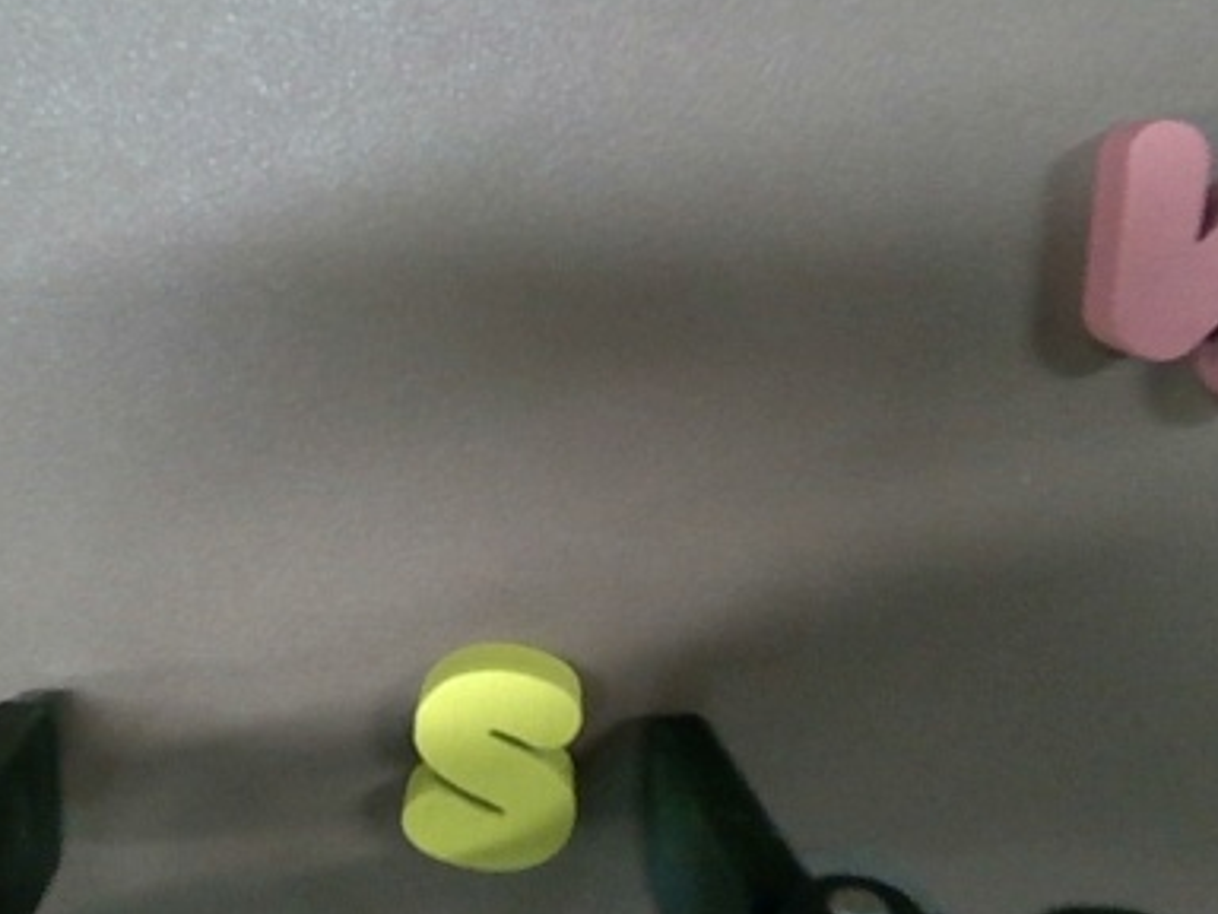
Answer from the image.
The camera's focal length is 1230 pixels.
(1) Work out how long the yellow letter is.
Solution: approximately 26 mm
